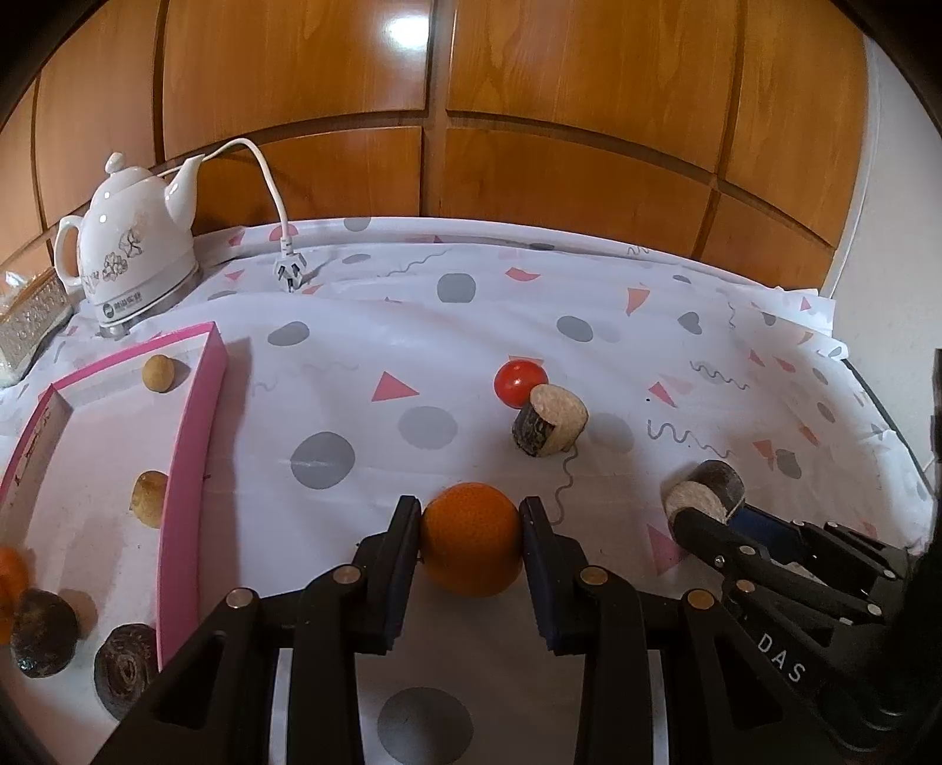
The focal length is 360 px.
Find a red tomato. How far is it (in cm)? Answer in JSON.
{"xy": [518, 383], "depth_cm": 19.3}
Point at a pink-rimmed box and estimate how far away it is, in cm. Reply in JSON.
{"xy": [195, 448], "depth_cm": 13.6}
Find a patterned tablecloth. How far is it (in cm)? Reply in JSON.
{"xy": [365, 330], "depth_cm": 23.9}
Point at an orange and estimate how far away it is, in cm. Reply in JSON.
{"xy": [471, 545], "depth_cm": 10.2}
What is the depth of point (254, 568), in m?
0.12
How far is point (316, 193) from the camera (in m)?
0.35
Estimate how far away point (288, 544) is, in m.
0.13
